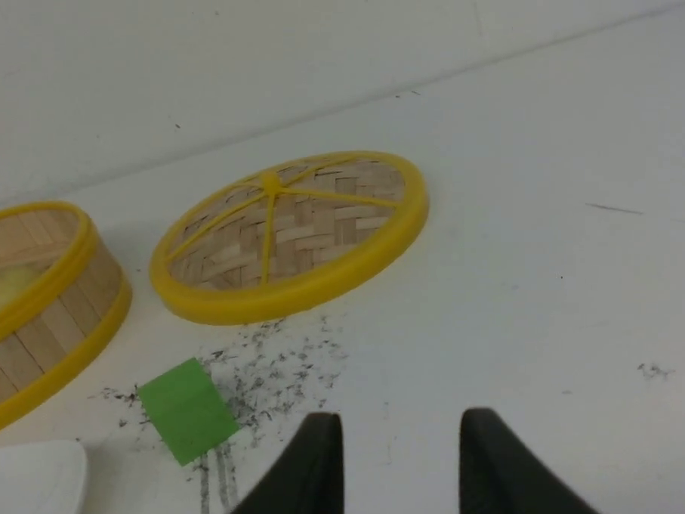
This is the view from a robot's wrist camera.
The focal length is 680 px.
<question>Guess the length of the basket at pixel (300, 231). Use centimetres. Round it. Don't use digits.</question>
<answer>twenty-one centimetres</answer>
